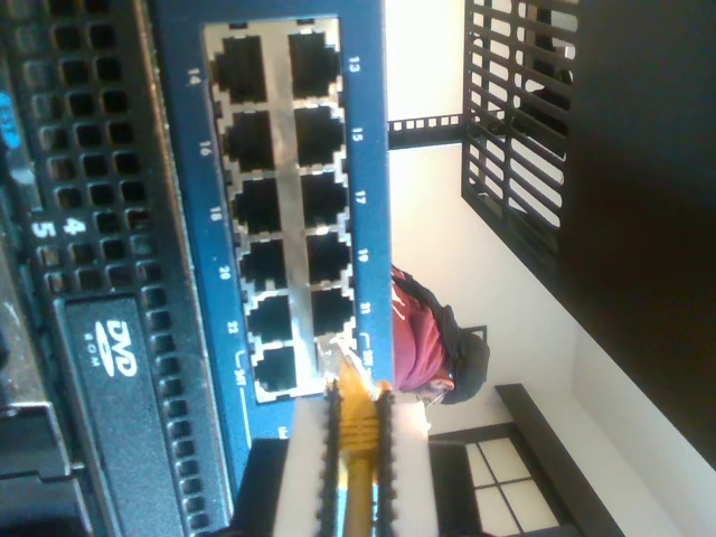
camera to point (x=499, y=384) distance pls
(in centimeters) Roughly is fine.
It's 471 centimeters away.

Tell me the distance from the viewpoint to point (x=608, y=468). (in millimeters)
It's 4078 millimeters away.

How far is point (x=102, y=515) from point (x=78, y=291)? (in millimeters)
roughly 58 millimeters

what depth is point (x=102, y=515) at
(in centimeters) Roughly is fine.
Approximately 16 centimeters.

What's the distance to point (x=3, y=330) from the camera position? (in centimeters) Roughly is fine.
Somewhere near 13 centimeters.

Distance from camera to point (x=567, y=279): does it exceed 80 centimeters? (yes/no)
no

